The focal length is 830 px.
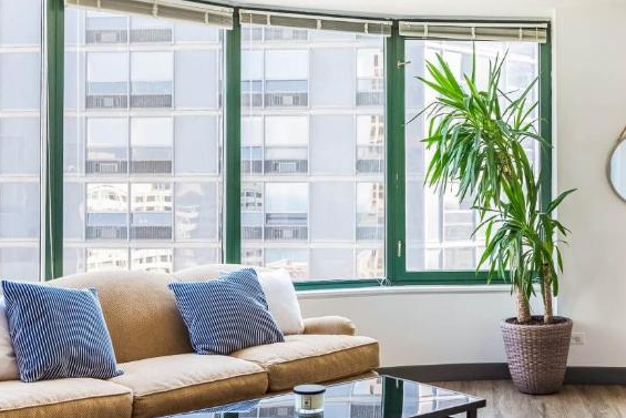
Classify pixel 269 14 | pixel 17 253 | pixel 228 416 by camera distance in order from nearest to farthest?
pixel 228 416
pixel 17 253
pixel 269 14

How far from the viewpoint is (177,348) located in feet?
14.2

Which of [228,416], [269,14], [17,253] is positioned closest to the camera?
[228,416]

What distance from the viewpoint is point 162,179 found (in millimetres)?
5065

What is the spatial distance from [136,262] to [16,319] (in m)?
1.37

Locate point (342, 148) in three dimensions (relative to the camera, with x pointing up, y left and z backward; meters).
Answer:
(0.41, -0.20, -5.53)

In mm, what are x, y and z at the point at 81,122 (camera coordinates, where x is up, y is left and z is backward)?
(481, 1277, -4813)

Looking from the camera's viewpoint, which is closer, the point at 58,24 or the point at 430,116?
the point at 58,24

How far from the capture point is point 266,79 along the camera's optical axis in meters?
5.42

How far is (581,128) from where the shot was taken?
5.27m

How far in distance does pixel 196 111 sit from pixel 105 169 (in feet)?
2.18

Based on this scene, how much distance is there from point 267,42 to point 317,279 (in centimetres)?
157

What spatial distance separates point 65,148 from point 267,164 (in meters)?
1.25

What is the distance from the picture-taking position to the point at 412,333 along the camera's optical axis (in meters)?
5.44

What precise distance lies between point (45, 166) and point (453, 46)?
2743 millimetres

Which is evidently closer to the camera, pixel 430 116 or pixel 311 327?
pixel 311 327

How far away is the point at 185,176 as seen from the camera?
5140 mm

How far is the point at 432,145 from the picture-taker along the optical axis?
5577 mm

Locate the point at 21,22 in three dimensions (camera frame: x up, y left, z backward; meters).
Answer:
(0.97, 1.51, -4.56)

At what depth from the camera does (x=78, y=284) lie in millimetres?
4150

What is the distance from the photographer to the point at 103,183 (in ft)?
16.0

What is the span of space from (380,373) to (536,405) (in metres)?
1.06
